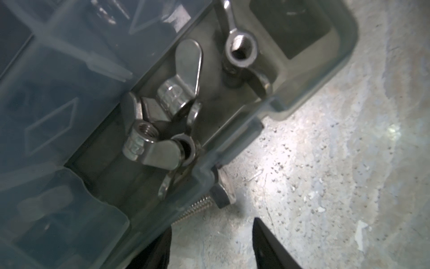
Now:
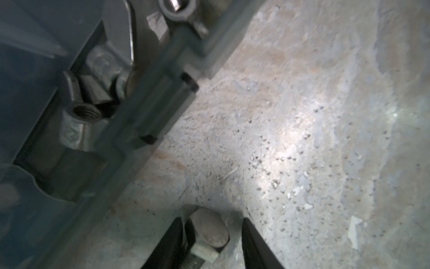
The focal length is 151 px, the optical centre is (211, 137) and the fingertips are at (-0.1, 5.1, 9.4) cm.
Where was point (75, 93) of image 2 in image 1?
[138, 112]
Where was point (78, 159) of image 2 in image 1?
[129, 167]
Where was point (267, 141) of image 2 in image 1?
[289, 149]
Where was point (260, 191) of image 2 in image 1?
[280, 193]
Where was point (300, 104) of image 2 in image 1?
[319, 119]
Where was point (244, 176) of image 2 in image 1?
[267, 179]
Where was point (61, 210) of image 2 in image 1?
[99, 211]
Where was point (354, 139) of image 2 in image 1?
[363, 152]
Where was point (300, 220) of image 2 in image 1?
[314, 222]
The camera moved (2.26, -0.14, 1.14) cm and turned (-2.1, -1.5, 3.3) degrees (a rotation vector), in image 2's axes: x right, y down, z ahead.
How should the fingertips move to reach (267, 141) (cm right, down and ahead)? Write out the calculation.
Same point in image 1: (289, 149)
Lens distortion: small
Corrected for the turn = (289, 149) rotated by (2.1, 1.5, -3.3) degrees = (294, 139)
Parallax in x = 294 - 267 = 27 px
Pixels from centre = 294 - 211 = 83 px
Depth = (focal length · move right - pixels from centre · move ahead) / parallax = (151 · 2.26 - 83 · 1.14) / 27 = (341.26 - 94.62) / 27 = 246.64 / 27 = 9.1 cm
Right of the camera = (x - centre x) · depth / focal length = (267 - 211) · 9.1 / 151 = 3.4 cm
Down from the camera = (y - centre y) · depth / focal length = (141 - 137) · 9.1 / 151 = 0.2 cm
Offset = (right, down, depth) - fingertips = (3.4, 0.2, 9.1) - (-0.1, 5.1, 9.4) = (3.5, -4.9, -0.3) cm
Between the fingers? no
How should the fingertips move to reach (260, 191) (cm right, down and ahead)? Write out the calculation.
Same point in image 1: (280, 193)
Lens distortion: small
Corrected for the turn = (280, 193) rotated by (2.1, 1.5, -3.3) degrees = (287, 183)
Parallax in x = 287 - 260 = 27 px
Pixels from centre = 287 - 211 = 76 px
Depth = (focal length · move right - pixels from centre · move ahead) / parallax = (151 · 2.26 - 76 · 1.14) / 27 = (341.26 - 86.64) / 27 = 254.62 / 27 = 9.4 cm
Right of the camera ≈ 3.1 cm
Down from the camera ≈ 3.1 cm
Offset = (right, down, depth) - fingertips = (3.1, 3.1, 9.4) - (-0.1, 5.1, 9.4) = (3.2, -2.0, 0.0) cm
Between the fingers? maybe
